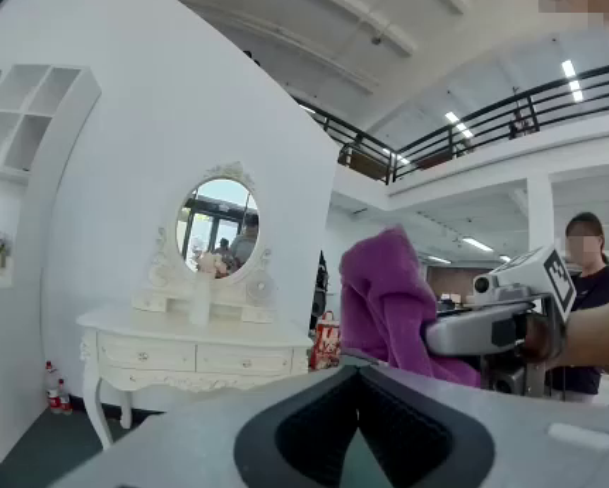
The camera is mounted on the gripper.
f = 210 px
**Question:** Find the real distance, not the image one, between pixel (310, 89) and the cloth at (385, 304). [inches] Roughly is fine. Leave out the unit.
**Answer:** 188

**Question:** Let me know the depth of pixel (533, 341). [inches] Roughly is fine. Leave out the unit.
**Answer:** 4

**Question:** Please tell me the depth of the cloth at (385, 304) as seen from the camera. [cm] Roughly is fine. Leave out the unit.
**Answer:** 13

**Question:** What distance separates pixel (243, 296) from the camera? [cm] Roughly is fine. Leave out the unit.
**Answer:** 117

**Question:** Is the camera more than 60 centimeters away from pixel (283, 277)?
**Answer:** yes

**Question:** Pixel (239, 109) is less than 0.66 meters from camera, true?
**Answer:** no

